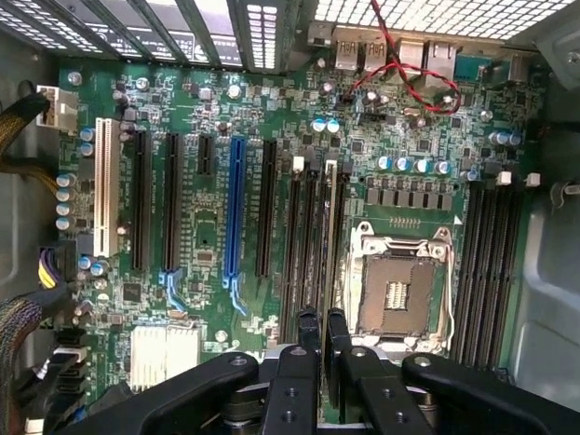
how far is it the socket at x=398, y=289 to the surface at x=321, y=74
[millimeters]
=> Around 156 mm.
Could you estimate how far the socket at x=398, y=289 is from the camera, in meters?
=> Around 0.258 m.
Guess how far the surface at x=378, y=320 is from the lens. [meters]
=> Around 0.259 m.
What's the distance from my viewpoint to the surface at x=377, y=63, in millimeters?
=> Around 226 mm.
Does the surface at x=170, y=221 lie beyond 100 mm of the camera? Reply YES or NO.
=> YES.
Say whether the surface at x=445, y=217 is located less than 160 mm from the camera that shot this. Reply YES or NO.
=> NO.
